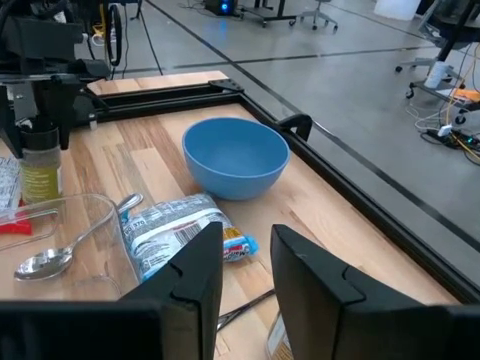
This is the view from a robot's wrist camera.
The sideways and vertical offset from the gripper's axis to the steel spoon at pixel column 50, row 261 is 189 mm left and 144 mm down.
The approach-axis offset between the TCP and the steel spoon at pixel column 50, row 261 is 196 mm.
